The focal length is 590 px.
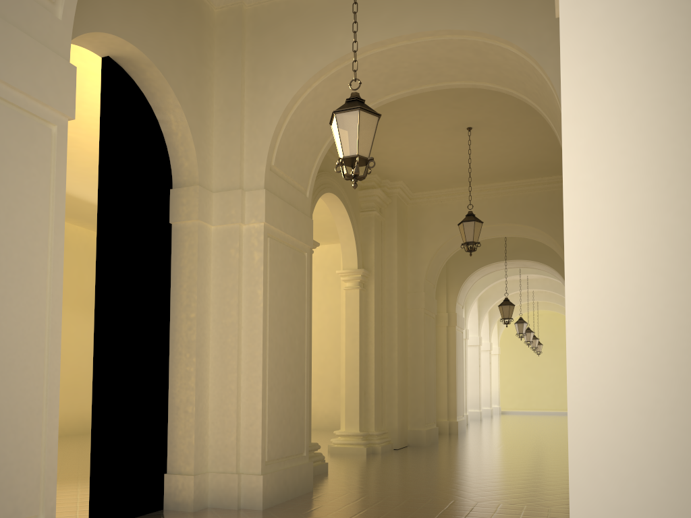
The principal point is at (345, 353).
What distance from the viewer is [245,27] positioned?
7.73m

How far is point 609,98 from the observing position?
186 centimetres

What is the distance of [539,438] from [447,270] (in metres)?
6.23

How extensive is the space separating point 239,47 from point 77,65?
3620 millimetres

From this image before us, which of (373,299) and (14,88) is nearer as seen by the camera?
(14,88)

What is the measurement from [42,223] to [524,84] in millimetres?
5796

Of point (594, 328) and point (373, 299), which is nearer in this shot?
point (594, 328)

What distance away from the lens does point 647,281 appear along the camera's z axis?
1793 mm

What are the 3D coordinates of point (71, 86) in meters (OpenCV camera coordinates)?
(-2.12, -2.06, 4.57)

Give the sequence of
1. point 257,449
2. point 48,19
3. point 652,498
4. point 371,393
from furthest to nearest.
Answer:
point 371,393 > point 257,449 > point 48,19 > point 652,498

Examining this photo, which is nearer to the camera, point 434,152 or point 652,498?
point 652,498

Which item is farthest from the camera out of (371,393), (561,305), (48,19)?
(561,305)

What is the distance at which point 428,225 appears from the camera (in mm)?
15455

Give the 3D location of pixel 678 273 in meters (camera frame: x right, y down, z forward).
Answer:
(0.99, -0.24, 1.76)

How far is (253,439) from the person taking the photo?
24.1 feet

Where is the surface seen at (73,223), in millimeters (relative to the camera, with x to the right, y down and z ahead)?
(-8613, -4113, 18740)

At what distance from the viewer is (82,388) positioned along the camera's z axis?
19.1 meters

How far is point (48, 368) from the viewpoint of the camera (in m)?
4.38

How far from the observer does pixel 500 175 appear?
556 inches

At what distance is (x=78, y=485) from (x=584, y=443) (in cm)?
876

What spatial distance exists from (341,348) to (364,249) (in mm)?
2426

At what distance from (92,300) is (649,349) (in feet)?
66.1

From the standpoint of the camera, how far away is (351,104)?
5.27m
